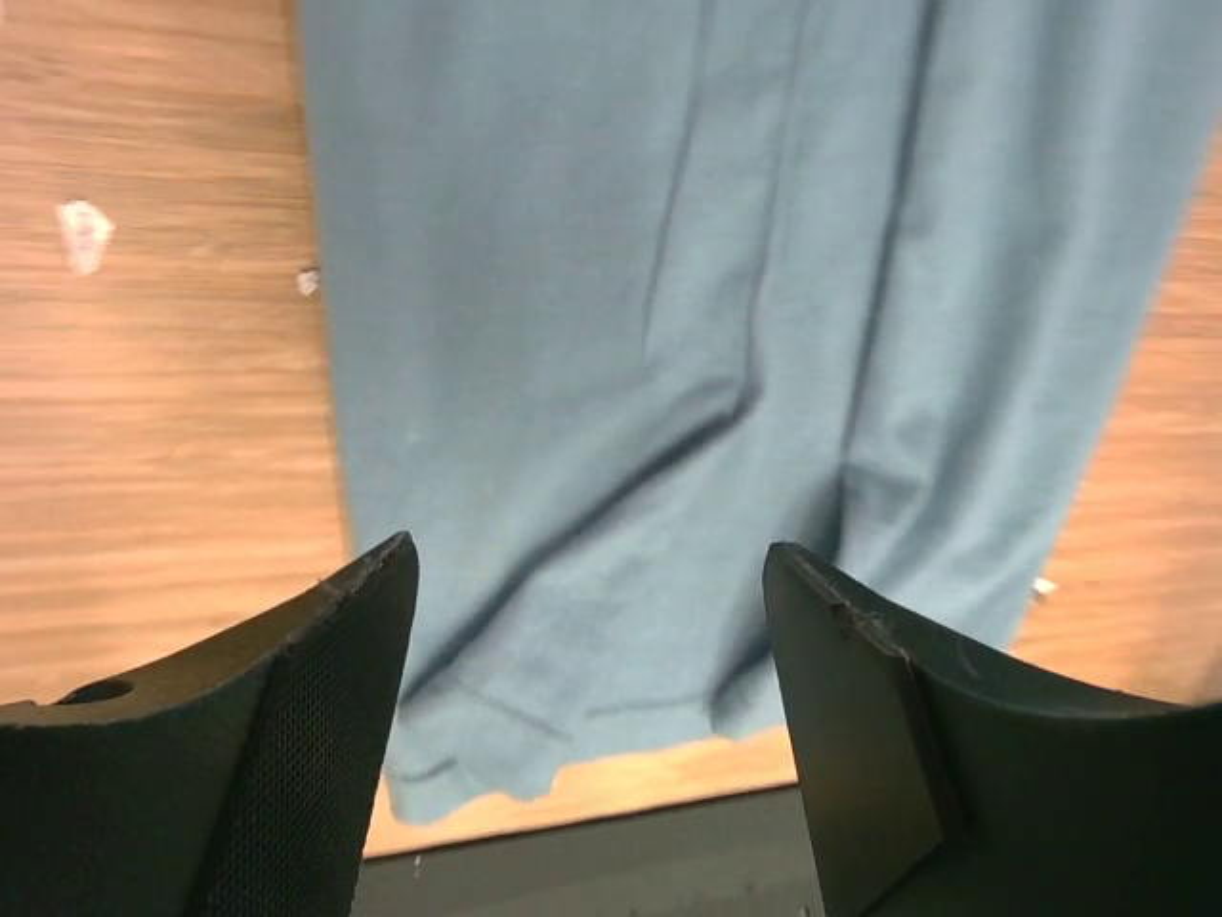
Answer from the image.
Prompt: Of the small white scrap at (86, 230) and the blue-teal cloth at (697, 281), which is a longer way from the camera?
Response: My answer is the blue-teal cloth.

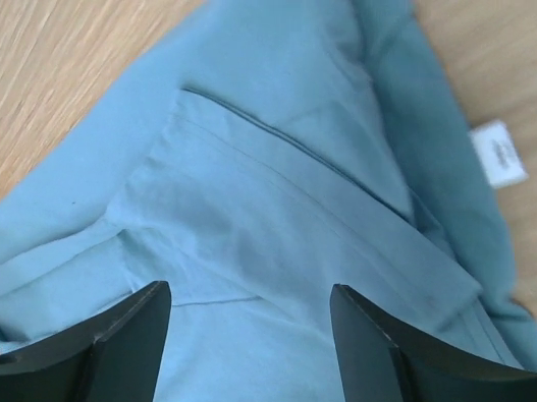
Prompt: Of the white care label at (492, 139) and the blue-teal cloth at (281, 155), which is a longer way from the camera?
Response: My answer is the blue-teal cloth.

